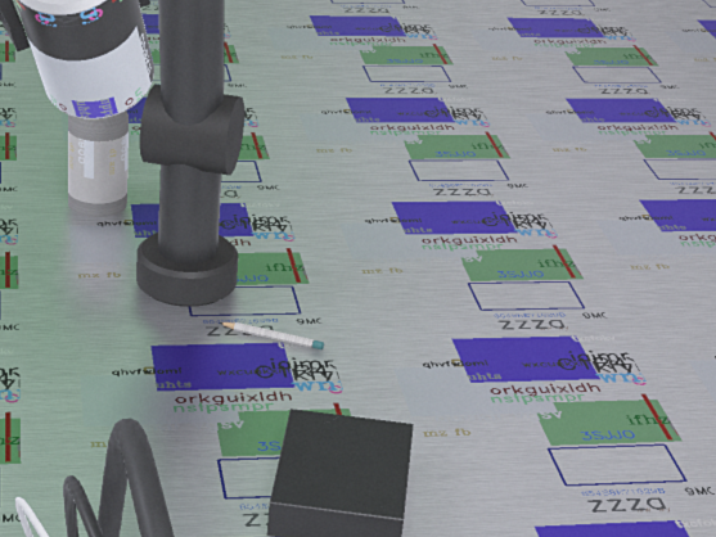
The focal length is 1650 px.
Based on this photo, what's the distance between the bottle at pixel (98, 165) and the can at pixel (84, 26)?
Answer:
about 0.57 m
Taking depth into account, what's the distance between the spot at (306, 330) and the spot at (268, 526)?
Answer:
about 0.29 m
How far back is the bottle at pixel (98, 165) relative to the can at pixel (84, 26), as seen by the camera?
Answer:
about 0.57 m
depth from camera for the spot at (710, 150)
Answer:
about 1.86 m
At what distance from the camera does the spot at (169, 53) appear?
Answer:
about 1.35 m
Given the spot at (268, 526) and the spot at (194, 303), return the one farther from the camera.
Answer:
the spot at (194, 303)
